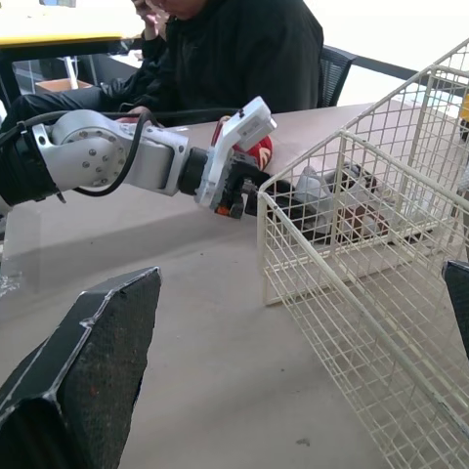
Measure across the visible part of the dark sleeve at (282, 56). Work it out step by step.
Actual span ≈ 16.6 cm
Edges: (241, 56), (319, 56)
Span in the image = 319 − 241 = 78 px
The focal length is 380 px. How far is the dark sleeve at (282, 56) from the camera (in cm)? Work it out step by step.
Depth = focal length × actual span ÷ span in the image = 380 × 16.6 ÷ 78 = 80.9 cm
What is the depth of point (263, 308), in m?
0.323
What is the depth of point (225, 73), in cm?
84.3
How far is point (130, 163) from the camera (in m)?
0.338
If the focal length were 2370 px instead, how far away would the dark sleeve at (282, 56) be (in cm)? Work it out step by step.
Depth = focal length × actual span ÷ span in the image = 2370 × 16.6 ÷ 78 = 504.4 cm
